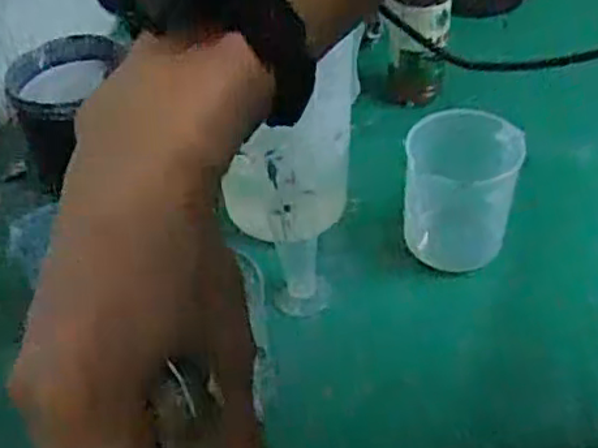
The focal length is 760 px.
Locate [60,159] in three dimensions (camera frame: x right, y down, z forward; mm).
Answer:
(-234, -63, 742)

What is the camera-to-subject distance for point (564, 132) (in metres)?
0.757

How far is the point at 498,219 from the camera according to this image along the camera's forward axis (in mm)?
648

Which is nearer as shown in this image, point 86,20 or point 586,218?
point 586,218

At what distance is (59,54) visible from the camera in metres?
0.763

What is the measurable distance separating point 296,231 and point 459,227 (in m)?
0.146

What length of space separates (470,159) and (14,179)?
1.507 ft

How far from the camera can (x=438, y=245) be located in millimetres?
658

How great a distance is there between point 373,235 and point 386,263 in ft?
0.096

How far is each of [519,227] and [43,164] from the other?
1.532 feet

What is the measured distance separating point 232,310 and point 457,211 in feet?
1.251

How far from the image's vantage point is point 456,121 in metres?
0.653

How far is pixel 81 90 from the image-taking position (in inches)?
30.22

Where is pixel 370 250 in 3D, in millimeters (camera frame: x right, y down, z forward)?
(66, 25, 710)

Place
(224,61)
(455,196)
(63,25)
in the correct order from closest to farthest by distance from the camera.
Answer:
(224,61) < (455,196) < (63,25)

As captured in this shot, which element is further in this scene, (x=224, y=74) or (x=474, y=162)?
(x=474, y=162)

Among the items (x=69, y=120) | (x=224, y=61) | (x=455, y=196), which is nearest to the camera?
(x=224, y=61)

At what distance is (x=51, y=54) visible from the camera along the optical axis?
29.90 inches

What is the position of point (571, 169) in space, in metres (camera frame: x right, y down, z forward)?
(0.264, -0.052, 0.752)

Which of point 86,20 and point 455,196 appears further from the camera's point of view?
point 86,20

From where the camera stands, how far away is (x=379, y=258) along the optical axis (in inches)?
27.96

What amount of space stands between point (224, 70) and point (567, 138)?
57.1 cm

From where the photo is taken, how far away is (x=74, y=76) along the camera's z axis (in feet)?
2.516
